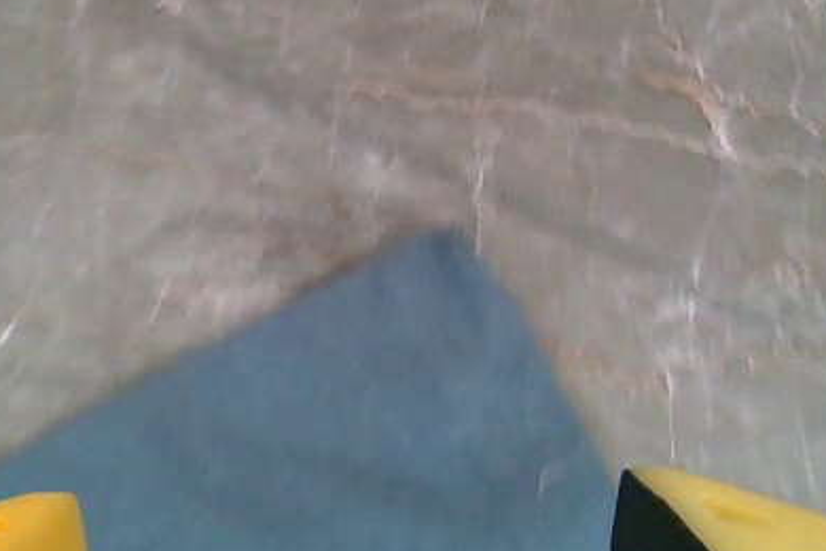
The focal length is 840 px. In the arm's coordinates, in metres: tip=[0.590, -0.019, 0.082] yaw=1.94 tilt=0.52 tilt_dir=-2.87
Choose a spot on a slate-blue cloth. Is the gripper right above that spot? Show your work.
Slate-blue cloth: at (350, 509)
Spot straight below the gripper: (332, 418)
Offset right in the picture ≈ 0.003 m
Offset up in the picture ≈ -0.016 m
Picture right, in the arm's axes = (cos(yaw), sin(yaw)) = (cos(1.94), sin(1.94)) = (-0.361, 0.933)
Picture up, in the arm's axes = (-sin(yaw), cos(yaw)) = (-0.933, -0.361)
Move = offset right · picture right + offset up · picture up = 0.003 · (-0.361, 0.933) + (-0.016) · (-0.933, -0.361) = (0.014, 0.009) m
Target = tip + move = (0.590, -0.019) + (0.014, 0.009) = (0.604, -0.010) m
Distance to move = √(0.014² + 0.009²) = 0.017 m
Lined up (within 0.02 m)? 0.017 < 0.02, so yes
